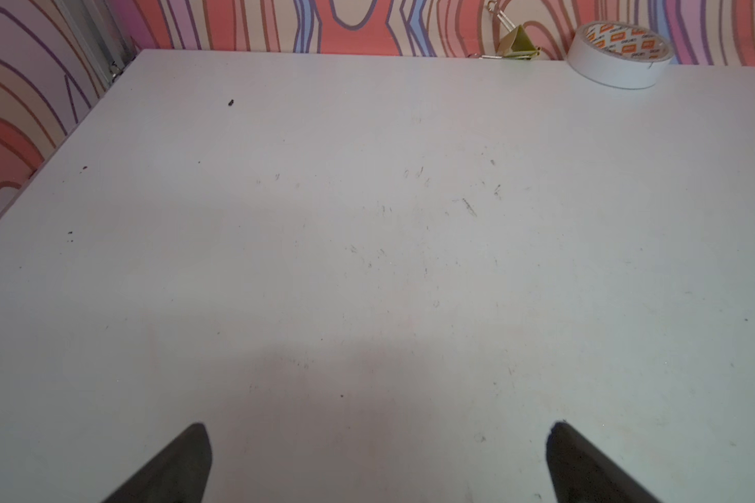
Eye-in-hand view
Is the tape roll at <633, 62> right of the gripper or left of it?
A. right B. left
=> A
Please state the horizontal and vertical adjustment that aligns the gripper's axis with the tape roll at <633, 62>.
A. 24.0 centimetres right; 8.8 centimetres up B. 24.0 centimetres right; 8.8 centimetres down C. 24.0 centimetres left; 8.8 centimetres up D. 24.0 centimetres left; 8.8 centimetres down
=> A
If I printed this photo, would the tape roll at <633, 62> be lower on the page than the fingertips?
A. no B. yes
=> A
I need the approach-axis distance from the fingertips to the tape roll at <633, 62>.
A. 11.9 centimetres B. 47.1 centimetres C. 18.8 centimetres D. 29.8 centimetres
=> D
